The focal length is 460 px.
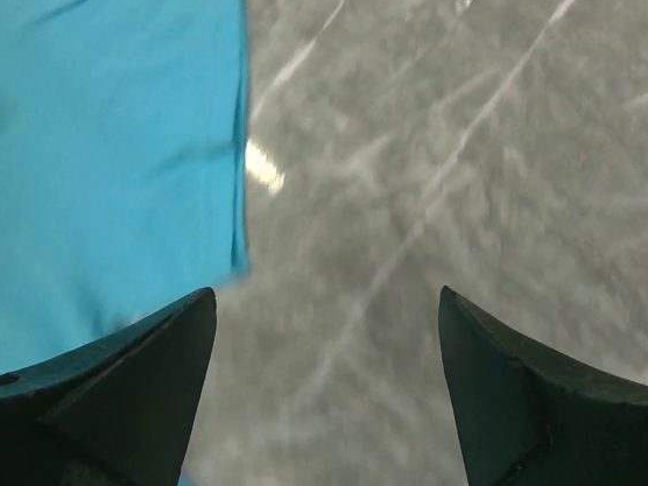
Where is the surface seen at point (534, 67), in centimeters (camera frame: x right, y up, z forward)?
(11.7, 9.8, 25.0)

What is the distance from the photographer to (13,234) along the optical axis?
236 millimetres

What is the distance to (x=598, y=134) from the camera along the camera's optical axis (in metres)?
0.25

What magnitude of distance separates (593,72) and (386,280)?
16.7cm

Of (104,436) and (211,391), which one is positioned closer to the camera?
(104,436)

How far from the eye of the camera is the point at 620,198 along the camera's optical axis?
0.844 feet

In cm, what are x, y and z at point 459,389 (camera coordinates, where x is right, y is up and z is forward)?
(3.6, -3.9, 11.9)

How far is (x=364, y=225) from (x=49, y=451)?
0.643 feet

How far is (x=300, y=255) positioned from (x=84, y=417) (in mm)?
175

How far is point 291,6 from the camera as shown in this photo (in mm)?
241

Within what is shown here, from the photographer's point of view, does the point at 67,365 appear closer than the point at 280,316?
Yes

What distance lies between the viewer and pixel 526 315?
258 millimetres

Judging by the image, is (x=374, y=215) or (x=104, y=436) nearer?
(x=104, y=436)

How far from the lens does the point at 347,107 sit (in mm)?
245

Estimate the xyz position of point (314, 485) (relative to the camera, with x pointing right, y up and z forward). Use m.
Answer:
(-0.006, -0.136, 0.256)

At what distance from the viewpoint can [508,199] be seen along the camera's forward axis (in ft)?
0.83

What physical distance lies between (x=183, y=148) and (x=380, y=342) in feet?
0.48

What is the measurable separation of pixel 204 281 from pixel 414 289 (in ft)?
0.37

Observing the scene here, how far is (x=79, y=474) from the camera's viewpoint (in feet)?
0.25

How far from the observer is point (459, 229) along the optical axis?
9.94 inches

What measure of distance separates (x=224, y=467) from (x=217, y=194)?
0.490ft
